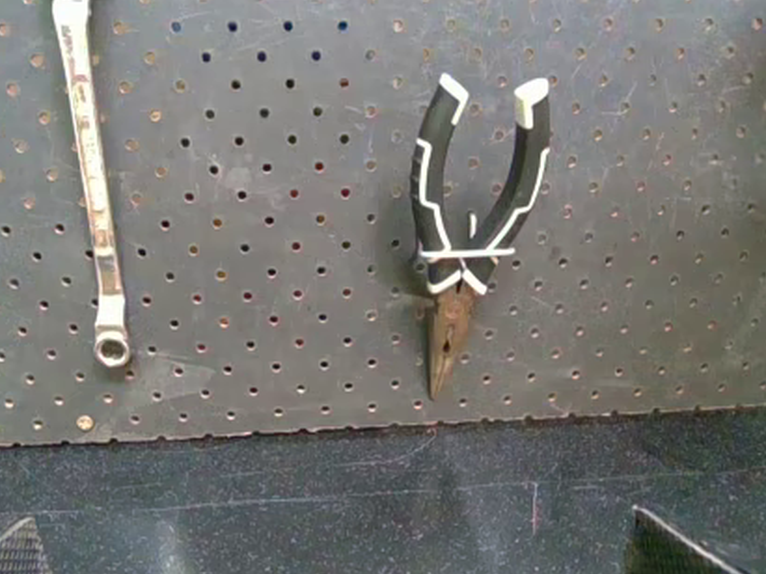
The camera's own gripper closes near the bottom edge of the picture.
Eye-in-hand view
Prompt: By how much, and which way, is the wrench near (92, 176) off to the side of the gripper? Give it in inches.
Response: 4.8 in to the left

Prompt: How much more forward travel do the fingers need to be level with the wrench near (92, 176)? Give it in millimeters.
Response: about 207 mm

